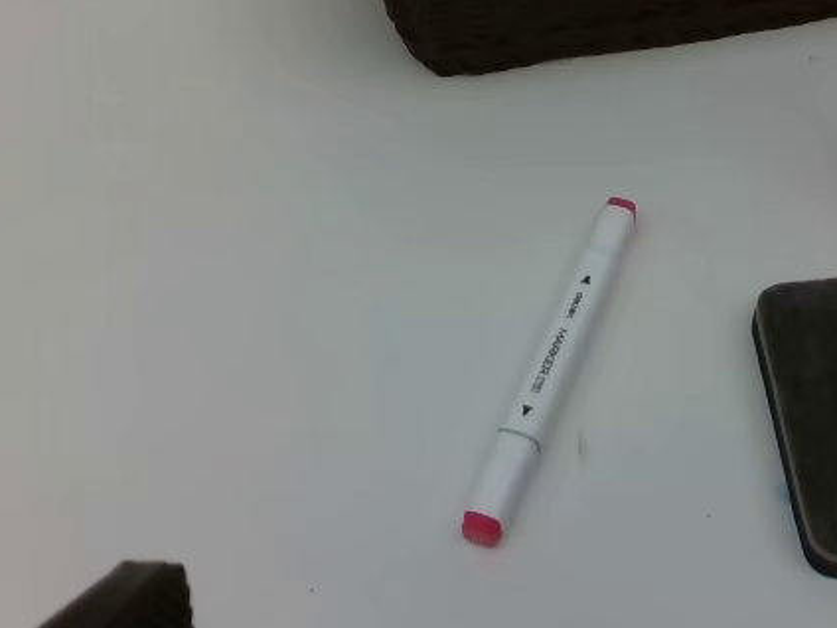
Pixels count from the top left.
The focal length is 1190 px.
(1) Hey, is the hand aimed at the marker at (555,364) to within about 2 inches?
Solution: No.
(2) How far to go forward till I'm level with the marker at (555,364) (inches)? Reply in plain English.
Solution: The approach depth from the fingertips to the marker at (555,364) is about 11.9 inches.
